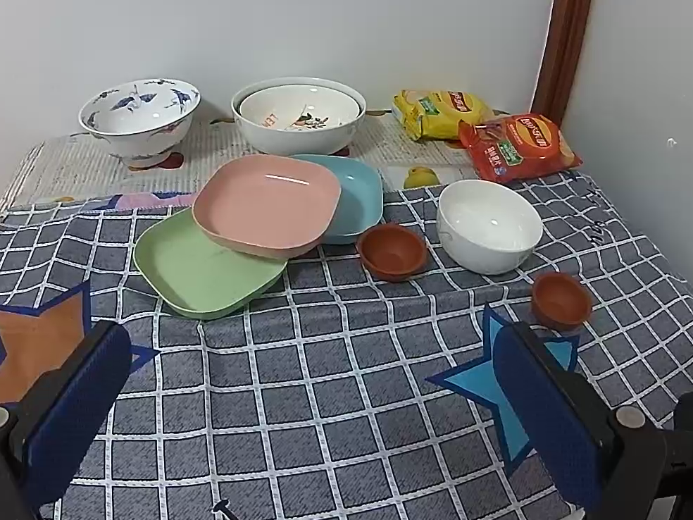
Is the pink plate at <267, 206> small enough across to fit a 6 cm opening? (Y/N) N
